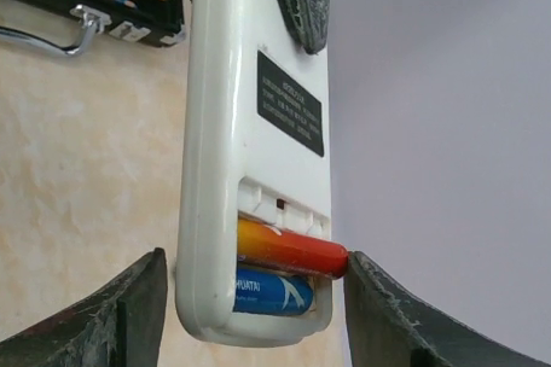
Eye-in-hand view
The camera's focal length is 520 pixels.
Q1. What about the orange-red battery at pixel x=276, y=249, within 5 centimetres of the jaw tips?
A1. Yes.

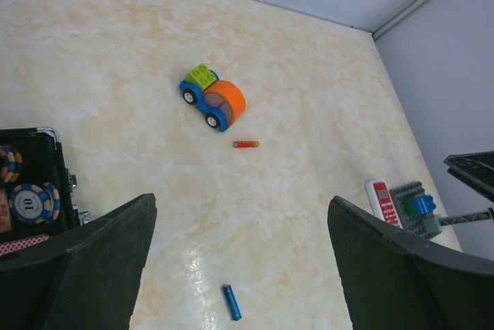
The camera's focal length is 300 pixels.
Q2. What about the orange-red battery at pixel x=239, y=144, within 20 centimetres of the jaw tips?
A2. No.

